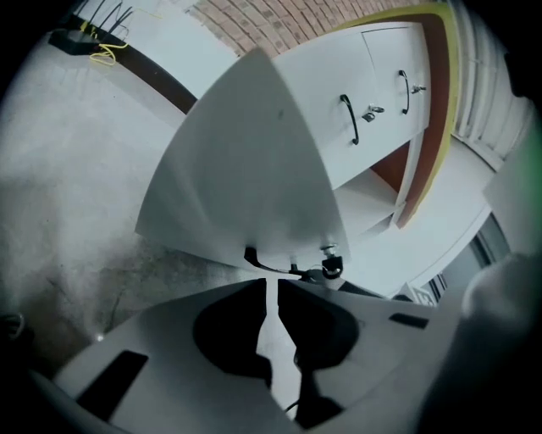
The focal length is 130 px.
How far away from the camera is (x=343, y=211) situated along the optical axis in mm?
765

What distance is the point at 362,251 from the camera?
105.2cm

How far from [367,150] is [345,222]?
56.6cm

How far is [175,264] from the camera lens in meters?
0.150

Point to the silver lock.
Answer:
(329,264)

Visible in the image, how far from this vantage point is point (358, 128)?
0.675 ft

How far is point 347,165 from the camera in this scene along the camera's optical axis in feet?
0.910

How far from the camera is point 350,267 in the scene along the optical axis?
3.472 ft

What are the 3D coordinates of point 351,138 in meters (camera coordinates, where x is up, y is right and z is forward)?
(0.167, 0.174, 0.223)

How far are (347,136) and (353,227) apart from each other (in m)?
0.623

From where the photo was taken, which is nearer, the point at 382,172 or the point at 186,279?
the point at 186,279

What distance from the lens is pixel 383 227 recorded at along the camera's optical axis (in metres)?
0.790

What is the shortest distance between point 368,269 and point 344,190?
783 mm

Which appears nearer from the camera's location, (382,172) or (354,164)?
(354,164)

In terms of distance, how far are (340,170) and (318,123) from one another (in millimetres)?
140

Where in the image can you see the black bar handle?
[251,256]

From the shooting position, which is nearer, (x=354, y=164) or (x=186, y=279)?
(x=186, y=279)

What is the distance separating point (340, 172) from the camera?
11.44 inches

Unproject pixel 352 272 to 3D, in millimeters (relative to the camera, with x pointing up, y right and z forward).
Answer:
(-529, 777, 1026)
